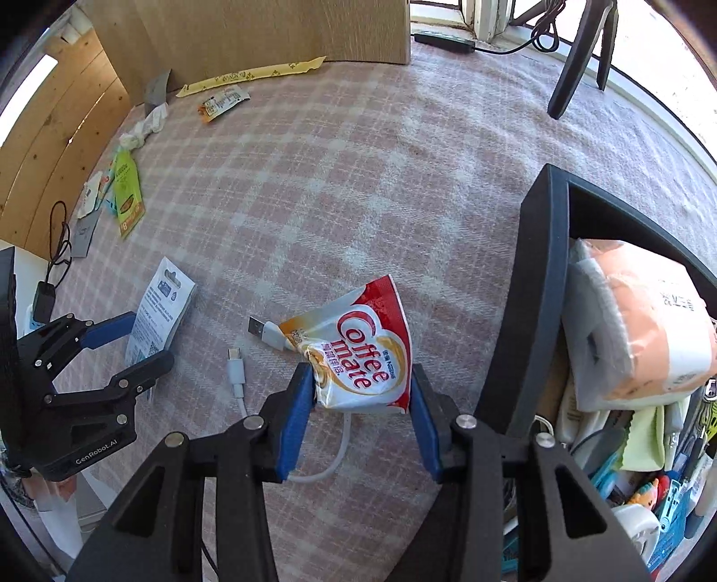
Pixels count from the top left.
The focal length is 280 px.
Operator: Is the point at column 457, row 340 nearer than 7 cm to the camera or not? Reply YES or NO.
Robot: NO
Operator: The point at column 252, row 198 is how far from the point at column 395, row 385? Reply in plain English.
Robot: I'd say 17 cm.
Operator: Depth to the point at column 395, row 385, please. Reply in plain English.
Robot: Looks like 11 cm.
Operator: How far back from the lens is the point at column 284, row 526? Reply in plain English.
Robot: Maybe 15 cm.
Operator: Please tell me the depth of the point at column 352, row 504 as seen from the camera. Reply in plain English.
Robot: Its depth is about 14 cm.
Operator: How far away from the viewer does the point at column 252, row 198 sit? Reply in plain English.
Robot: Roughly 20 cm from the viewpoint.
